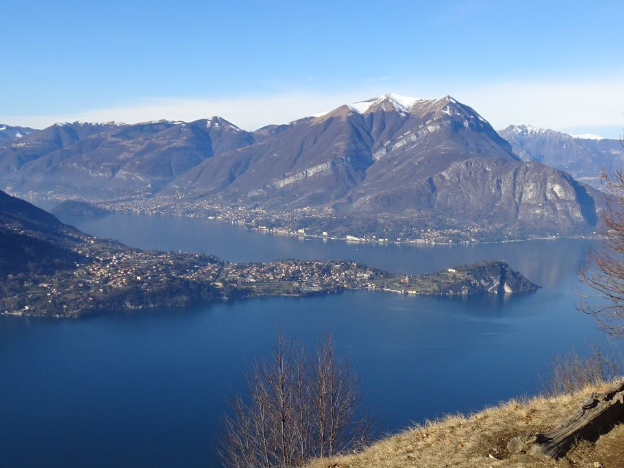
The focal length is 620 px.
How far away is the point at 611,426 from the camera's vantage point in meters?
8.88

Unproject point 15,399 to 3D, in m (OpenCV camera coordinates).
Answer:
(-25.90, 14.87, 57.46)

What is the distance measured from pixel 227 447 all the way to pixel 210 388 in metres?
17.6

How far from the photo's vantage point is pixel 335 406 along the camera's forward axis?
2455 centimetres

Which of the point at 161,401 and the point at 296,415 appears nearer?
the point at 296,415

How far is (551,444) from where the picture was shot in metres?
8.16

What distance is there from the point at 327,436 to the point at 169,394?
3521 cm

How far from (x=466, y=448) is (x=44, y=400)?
55292 mm

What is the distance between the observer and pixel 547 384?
37.0 metres

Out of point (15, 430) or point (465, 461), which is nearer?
point (465, 461)

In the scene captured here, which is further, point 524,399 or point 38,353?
point 38,353

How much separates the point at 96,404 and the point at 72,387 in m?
6.91

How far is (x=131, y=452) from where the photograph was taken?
43501mm

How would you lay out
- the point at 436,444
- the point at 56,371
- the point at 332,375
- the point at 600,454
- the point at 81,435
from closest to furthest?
the point at 600,454
the point at 436,444
the point at 332,375
the point at 81,435
the point at 56,371

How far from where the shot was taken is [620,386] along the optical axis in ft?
31.0

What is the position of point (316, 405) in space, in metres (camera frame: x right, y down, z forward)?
(0.24, 6.82, 24.14)

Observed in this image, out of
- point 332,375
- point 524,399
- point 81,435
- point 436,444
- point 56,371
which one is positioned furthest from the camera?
point 56,371

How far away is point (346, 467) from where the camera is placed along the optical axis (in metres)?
9.47

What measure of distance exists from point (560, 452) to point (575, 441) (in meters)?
0.37

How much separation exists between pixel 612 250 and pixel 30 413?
167 ft

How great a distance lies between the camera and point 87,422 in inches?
1986

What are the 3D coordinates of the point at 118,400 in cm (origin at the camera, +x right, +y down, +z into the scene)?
(-1663, 1470, 5539)

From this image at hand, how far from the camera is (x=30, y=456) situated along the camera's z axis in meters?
44.0
